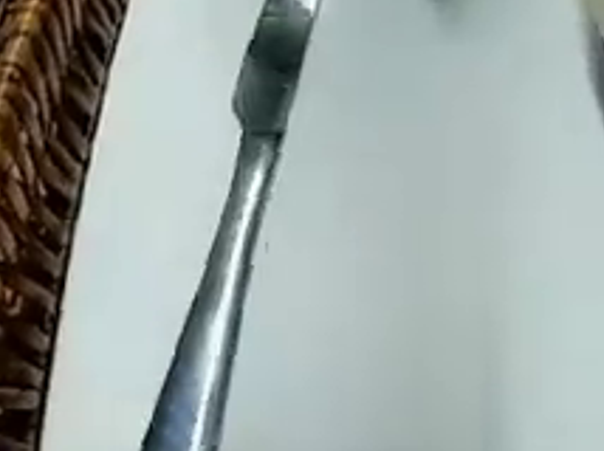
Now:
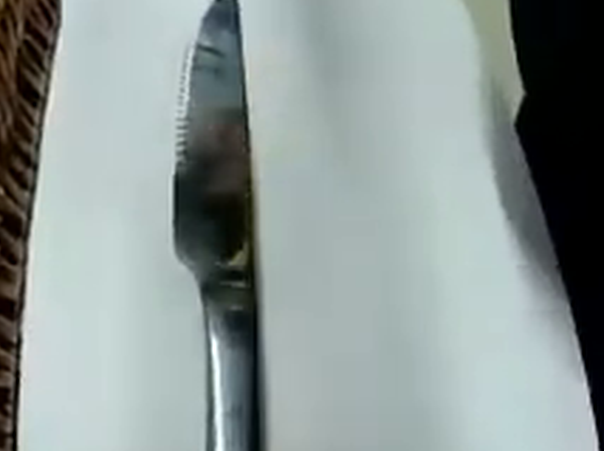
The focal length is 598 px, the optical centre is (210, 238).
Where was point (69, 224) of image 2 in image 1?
[153, 58]
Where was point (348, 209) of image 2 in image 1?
[437, 73]
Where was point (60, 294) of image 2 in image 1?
[137, 119]
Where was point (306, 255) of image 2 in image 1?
[393, 107]
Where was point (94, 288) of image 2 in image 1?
[174, 116]
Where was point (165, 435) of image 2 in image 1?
[232, 262]
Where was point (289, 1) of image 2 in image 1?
out of view
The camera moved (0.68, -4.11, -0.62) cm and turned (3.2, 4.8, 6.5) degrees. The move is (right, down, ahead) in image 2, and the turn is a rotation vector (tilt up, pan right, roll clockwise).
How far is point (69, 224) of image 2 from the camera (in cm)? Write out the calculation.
Match in image 1: (153, 58)
Lens distortion: too large to triangulate
Depth by eye ≈ 20.0 cm
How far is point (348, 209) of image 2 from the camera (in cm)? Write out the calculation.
Match in image 1: (437, 73)
Lens distortion: too large to triangulate
Depth by eye ≈ 19.4 cm
